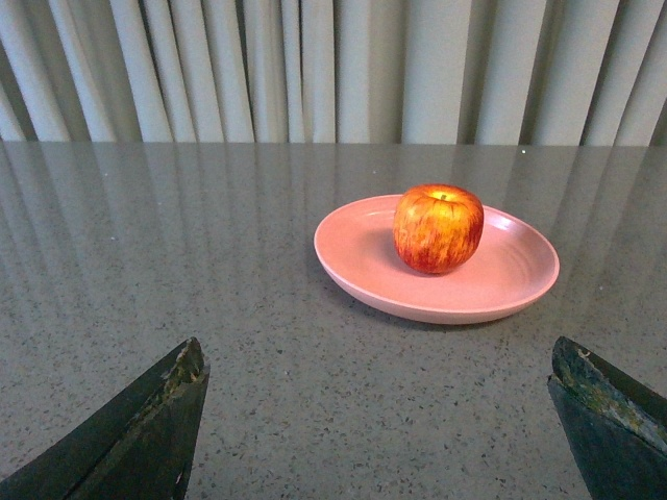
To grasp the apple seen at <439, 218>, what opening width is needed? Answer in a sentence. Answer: It's about 6.7 centimetres across.
